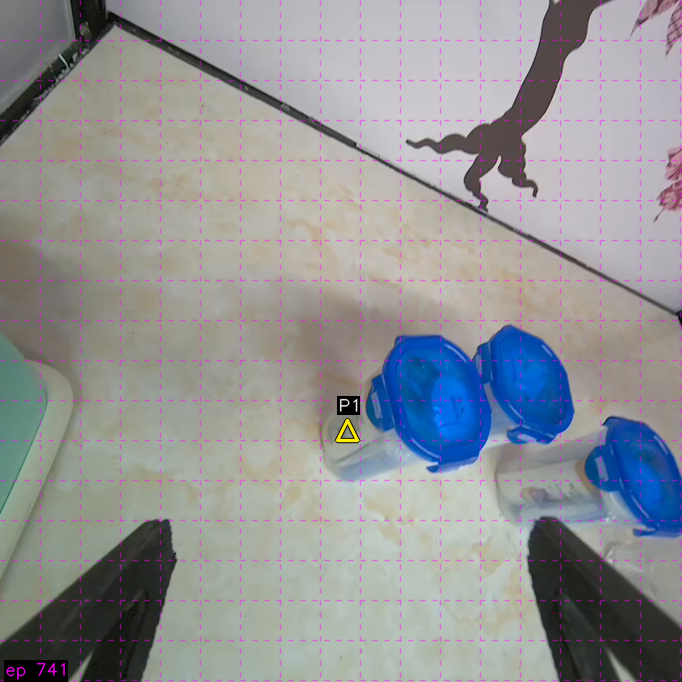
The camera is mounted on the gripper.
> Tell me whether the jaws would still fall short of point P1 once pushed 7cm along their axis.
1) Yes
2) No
1
